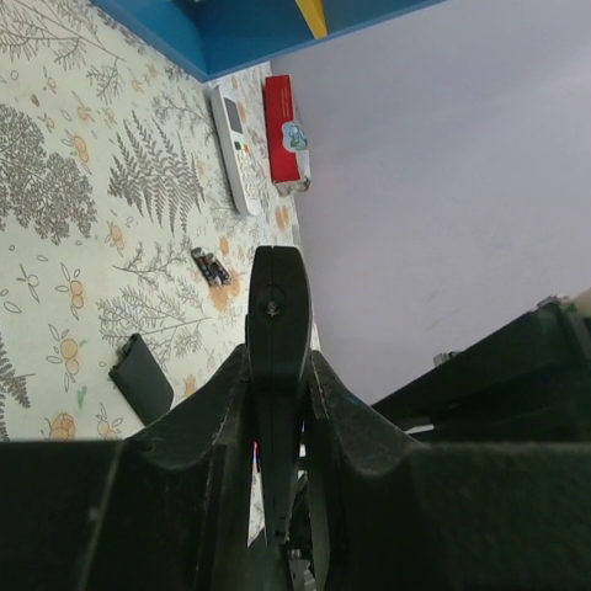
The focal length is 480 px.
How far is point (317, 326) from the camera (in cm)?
87.1
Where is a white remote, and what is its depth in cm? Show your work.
Pixel: (235, 144)
Edges: (220, 86), (252, 215)
Apparent size = √((252 - 220)² + (215 - 86)²) = 133 px
Actual size ≈ 14.2 cm
Distance from the camera = focal length · actual size / apparent size = 480 · 14.2 / 133 = 51.2 cm
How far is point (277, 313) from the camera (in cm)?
10.3
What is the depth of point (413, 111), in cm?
82.0
